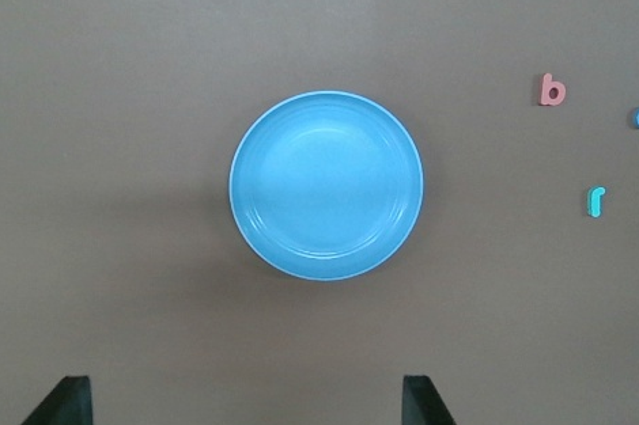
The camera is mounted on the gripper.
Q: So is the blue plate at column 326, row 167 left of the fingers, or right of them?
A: right
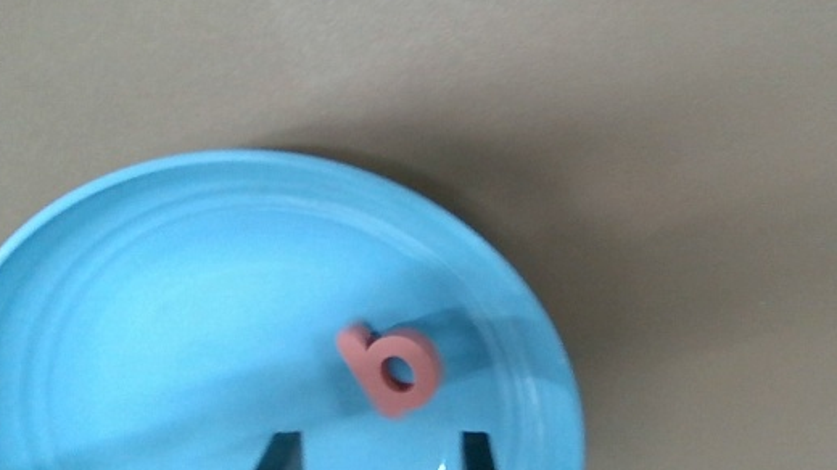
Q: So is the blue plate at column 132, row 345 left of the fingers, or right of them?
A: left
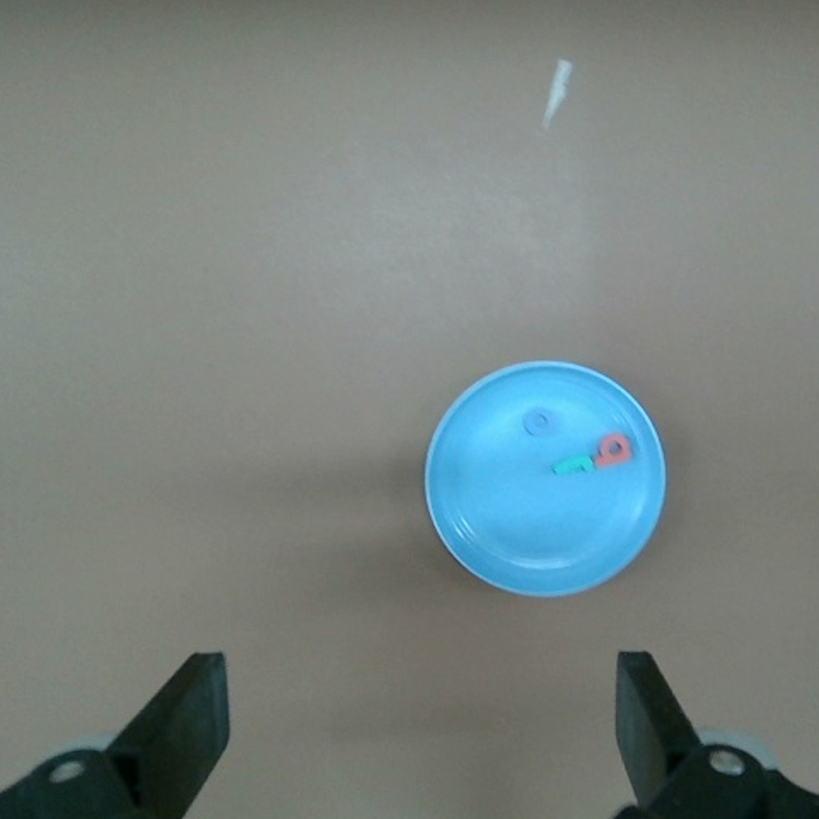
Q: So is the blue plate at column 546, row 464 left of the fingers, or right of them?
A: right
